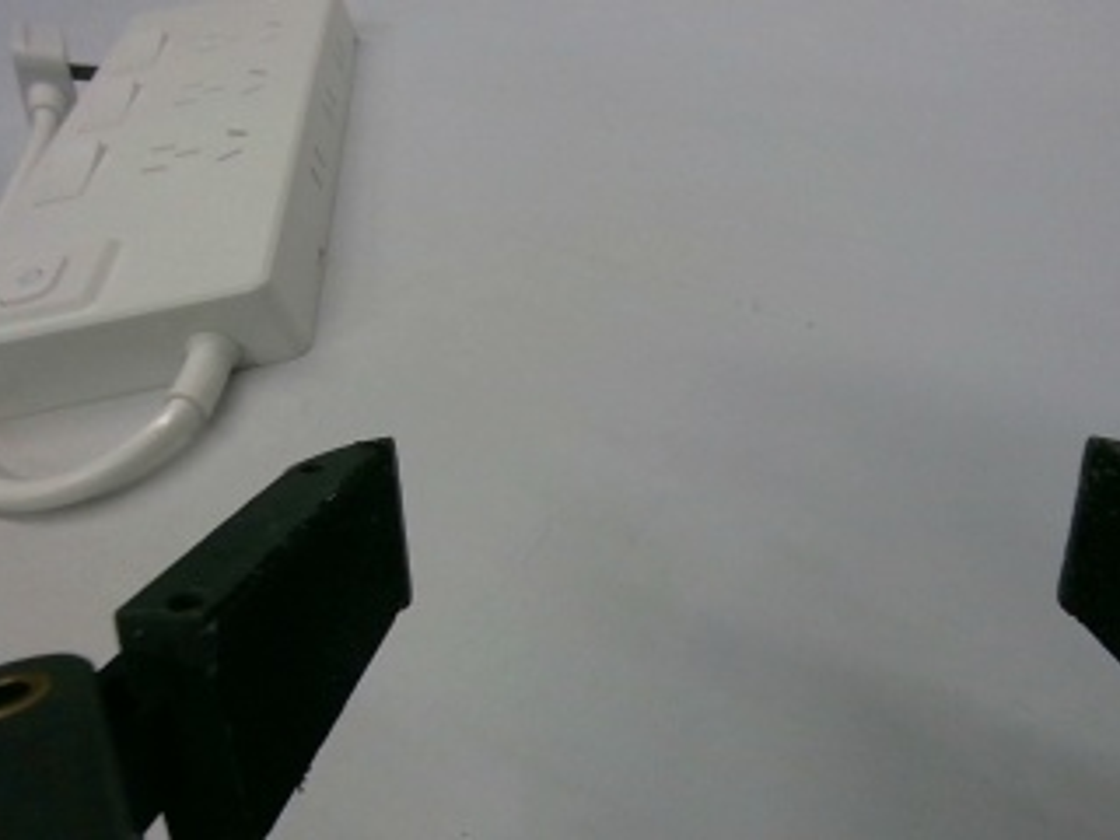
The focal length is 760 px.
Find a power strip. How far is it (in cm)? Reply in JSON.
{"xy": [155, 236], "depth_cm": 20.5}
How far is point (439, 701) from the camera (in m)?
0.138
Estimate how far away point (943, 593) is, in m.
0.142
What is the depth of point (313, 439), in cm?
18.4
